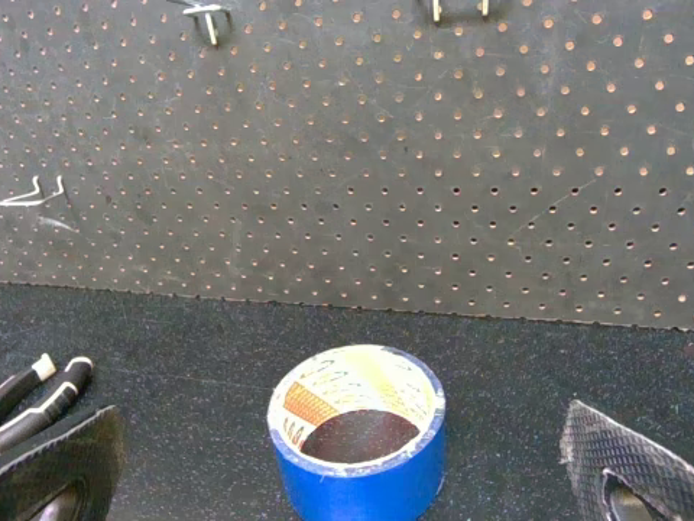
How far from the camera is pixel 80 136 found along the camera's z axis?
415 mm

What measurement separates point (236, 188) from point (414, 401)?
231 millimetres

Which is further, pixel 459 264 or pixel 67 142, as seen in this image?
pixel 67 142

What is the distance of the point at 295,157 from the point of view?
372 millimetres

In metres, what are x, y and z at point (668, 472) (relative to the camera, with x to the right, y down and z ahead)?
(0.045, 0.030, 0.065)

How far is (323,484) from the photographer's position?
0.21 meters

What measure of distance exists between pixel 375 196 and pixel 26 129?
0.33 metres

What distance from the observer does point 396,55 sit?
0.32m

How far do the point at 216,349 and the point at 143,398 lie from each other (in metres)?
0.07

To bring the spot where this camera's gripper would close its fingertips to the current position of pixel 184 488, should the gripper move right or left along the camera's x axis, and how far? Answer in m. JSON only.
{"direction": "left", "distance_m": 0.097}

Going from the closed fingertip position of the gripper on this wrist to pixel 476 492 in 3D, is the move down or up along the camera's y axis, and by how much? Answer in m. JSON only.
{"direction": "down", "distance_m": 0.099}

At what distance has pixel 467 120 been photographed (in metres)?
0.32

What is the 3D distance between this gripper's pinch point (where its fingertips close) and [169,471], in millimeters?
243

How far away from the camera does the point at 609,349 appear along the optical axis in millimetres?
340

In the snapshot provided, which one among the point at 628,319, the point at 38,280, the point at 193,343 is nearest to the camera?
the point at 628,319

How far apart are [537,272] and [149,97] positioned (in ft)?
1.10

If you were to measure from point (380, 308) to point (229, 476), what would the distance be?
0.19 meters

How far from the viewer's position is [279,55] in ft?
1.11

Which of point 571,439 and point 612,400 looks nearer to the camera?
point 571,439

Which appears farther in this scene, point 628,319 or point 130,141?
point 130,141

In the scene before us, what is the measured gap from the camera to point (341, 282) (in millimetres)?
415

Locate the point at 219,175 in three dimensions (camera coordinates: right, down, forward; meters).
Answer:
(-0.108, -0.071, 0.398)

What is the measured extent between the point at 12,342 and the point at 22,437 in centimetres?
14.5

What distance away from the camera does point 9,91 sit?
413 millimetres

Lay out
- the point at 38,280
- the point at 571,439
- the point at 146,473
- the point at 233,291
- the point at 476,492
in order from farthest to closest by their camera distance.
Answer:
the point at 38,280 > the point at 233,291 > the point at 146,473 > the point at 476,492 > the point at 571,439

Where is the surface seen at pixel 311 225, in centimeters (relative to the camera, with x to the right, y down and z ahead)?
(-3.0, -3.0, 39.6)

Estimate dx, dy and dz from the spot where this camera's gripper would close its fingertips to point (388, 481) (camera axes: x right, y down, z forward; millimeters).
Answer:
(19, 70, 116)
